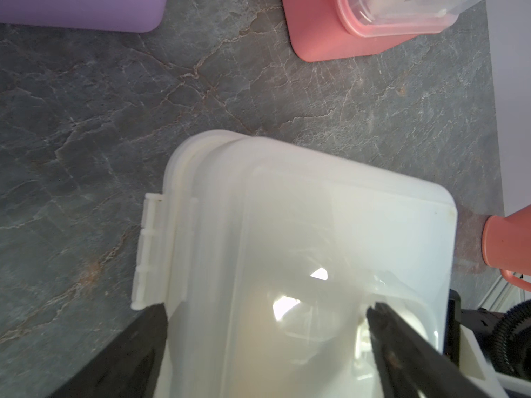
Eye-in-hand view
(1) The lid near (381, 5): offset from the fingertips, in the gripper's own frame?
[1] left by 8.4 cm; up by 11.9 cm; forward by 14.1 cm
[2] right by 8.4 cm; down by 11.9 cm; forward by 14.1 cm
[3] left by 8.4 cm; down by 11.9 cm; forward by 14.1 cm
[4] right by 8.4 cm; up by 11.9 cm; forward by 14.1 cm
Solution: 4
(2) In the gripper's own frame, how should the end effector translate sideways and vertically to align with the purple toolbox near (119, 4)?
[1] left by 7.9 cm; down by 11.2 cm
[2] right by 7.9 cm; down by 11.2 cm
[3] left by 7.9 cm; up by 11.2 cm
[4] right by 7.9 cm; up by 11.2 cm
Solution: 3
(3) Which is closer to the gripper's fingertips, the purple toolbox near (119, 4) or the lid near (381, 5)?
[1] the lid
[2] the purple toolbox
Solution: 2
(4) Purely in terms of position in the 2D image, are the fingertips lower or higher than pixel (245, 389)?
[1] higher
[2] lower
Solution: 1
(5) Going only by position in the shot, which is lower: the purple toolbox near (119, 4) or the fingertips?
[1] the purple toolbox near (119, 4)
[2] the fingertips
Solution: 2
